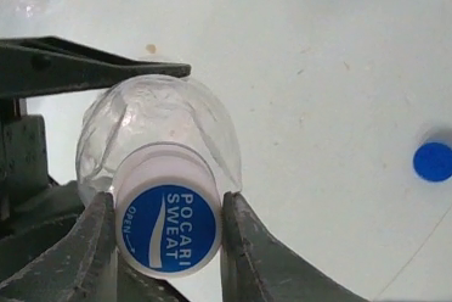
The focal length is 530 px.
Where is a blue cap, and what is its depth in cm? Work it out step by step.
Location: (436, 156)
Endpoints: (435, 141), (435, 182)
Span in the image = 182 - 141 = 41 px
Real span ≈ 3.0 cm
Distance = focal length × real span / span in the image = 530 × 3.0 / 41 = 38.8 cm
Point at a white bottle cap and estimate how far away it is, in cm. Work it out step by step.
Location: (168, 199)
Endpoints: (160, 144), (176, 276)
Span in the image = √((176 - 160)² + (276 - 144)²) = 133 px
Real span ≈ 3.7 cm
Distance = focal length × real span / span in the image = 530 × 3.7 / 133 = 14.7 cm
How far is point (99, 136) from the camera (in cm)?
19.8
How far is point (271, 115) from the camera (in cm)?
44.5
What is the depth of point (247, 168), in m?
0.452
